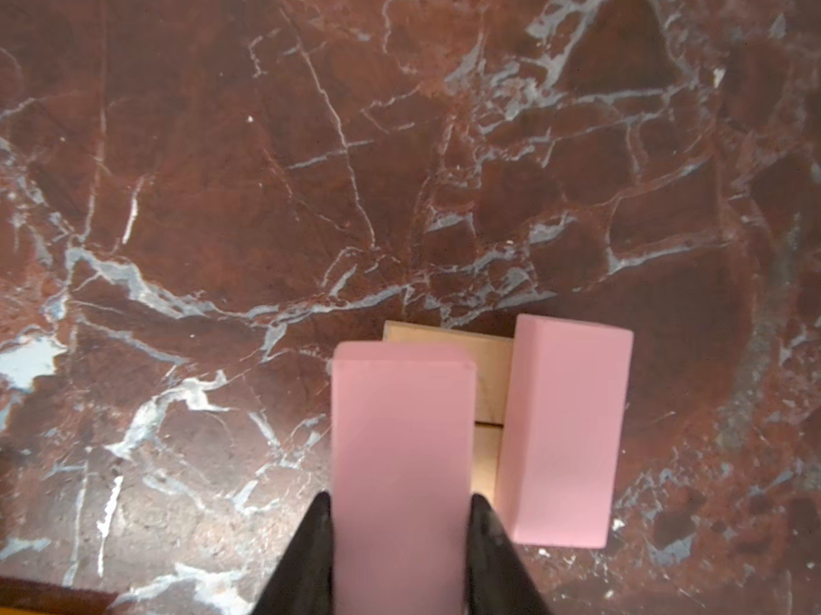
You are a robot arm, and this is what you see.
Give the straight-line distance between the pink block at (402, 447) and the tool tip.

2.2 centimetres.

